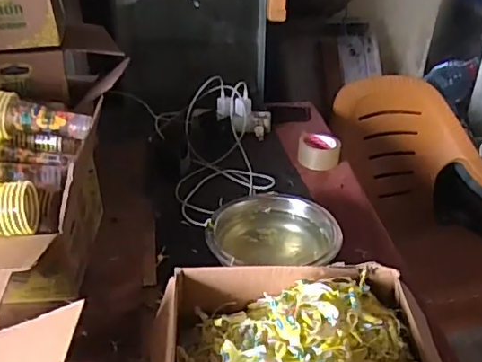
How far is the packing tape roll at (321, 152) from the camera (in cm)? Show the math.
Edge pixels: (297, 151), (340, 151)
Real span ~ 10.3 cm
Apparent span = 340 - 297 = 43 px
Focal length ~ 520 px
Distance from the camera = focal length * real span / apparent span = 520 * 10.3 / 43 = 124.6 cm
